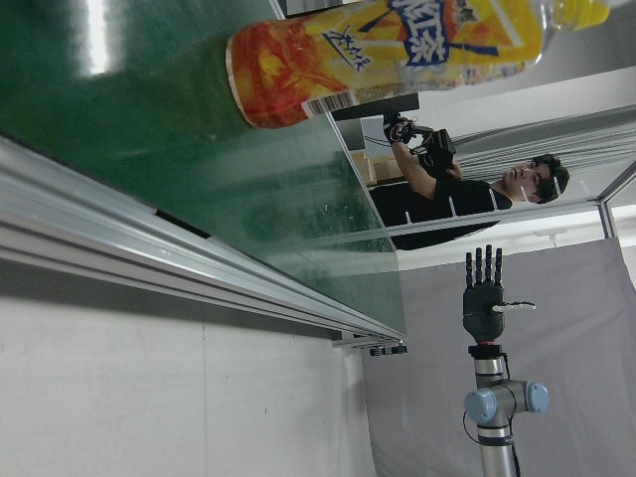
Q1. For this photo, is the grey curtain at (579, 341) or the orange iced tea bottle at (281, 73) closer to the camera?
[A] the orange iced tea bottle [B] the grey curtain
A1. [A]

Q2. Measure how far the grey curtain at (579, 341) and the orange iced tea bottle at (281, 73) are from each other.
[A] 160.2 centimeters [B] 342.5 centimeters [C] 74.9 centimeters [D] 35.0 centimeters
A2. [A]

